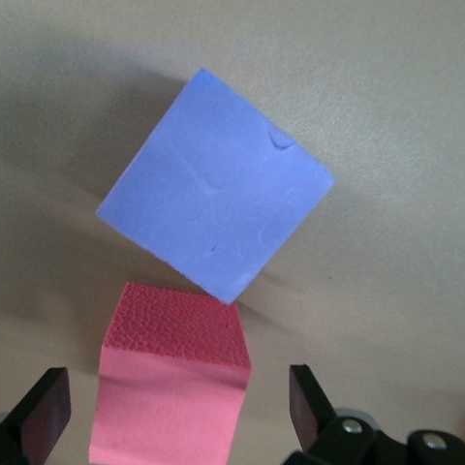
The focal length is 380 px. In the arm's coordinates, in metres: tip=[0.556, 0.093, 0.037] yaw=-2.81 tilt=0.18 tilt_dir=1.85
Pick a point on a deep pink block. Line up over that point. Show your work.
Deep pink block: at (175, 367)
Spot straight below the gripper: (180, 370)
Offset right in the picture ≈ 0.000 m
Offset up in the picture ≈ 0.014 m
Picture right, in the arm's axes = (cos(yaw), sin(yaw)) = (cos(-2.81), sin(-2.81)) = (-0.946, -0.326)
Picture up, in the arm's axes = (-sin(yaw), cos(yaw)) = (0.326, -0.946)
Move = offset right × picture right + offset up × picture up = 0.000 × (-0.946, -0.326) + 0.014 × (0.326, -0.946) = (0.005, -0.013) m
Goal = tip + move = (0.556, 0.093) + (0.005, -0.013) = (0.561, 0.080) m
Distance to move = √(0.005² + (-0.013)²) = 0.014 m
Already lined up (within 0.02 m)? 0.014 < 0.02, so yes
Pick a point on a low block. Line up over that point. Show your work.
Low block: at (218, 186)
Spot straight below the gripper: (180, 370)
Offset right in the picture ≈ 0.016 m
Offset up in the picture ≈ 0.084 m
Picture right, in the arm's axes = (cos(yaw), sin(yaw)) = (cos(-2.81), sin(-2.81)) = (-0.946, -0.326)
Picture up, in the arm's axes = (-sin(yaw), cos(yaw)) = (0.326, -0.946)
Move = offset right × picture right + offset up × picture up = 0.016 × (-0.946, -0.326) + 0.084 × (0.326, -0.946) = (0.012, -0.085) m
Goal = tip + move = (0.556, 0.093) + (0.012, -0.085) = (0.568, 0.008) m
Distance to move = √(0.012² + (-0.085)²) = 0.086 m
Already lined up (within 0.02 m)? 0.086 ≥ 0.02, so no
